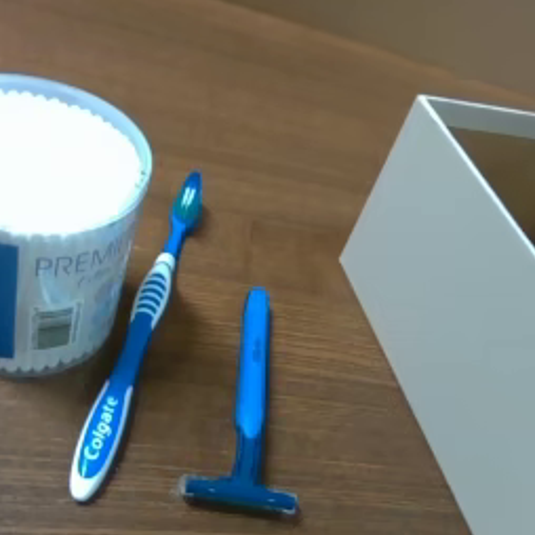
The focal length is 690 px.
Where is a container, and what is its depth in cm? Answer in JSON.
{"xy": [17, 289], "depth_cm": 22.0}
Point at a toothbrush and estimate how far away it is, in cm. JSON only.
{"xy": [106, 422], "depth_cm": 24.6}
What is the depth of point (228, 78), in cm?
46.9
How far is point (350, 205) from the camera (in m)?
0.41
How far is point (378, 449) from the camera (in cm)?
29.4
